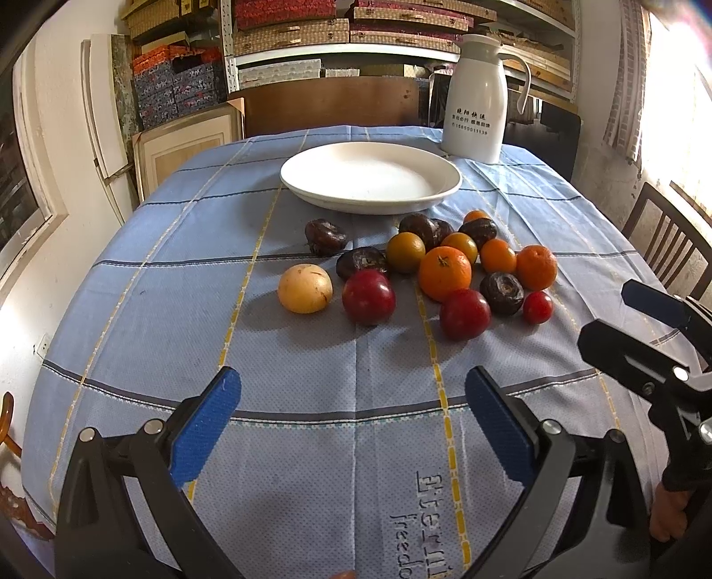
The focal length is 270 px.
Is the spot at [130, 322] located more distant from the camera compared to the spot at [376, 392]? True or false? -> True.
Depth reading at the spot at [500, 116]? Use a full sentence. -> The spot at [500, 116] has a depth from the camera of 42.5 centimeters.
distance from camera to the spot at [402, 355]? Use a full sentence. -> The estimated depth of the spot at [402, 355] from the camera is 19.1 centimeters.
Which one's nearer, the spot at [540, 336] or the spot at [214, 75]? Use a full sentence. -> In this photo, of the spot at [540, 336] and the spot at [214, 75], the one closer to the camera is the spot at [540, 336].
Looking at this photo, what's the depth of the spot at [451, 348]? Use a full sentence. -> The spot at [451, 348] has a depth from the camera of 19.3 centimeters.
